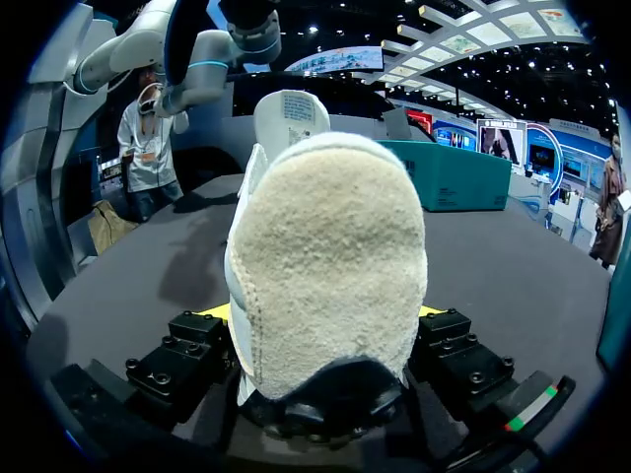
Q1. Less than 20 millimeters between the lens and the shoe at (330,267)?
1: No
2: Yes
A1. 1: No

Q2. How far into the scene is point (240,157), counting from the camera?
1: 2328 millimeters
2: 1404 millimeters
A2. 1: 2328 millimeters

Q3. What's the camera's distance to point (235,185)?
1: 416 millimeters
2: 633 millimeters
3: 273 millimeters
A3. 2: 633 millimeters

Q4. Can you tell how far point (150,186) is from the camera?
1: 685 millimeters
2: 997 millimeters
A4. 2: 997 millimeters

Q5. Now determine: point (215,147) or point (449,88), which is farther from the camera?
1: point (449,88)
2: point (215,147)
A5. 1: point (449,88)

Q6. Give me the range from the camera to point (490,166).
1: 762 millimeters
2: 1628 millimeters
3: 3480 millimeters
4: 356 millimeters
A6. 4: 356 millimeters

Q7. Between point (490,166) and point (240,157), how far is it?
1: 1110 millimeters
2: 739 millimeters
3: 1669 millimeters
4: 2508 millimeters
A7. 4: 2508 millimeters

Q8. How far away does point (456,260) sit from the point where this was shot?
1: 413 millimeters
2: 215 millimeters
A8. 2: 215 millimeters

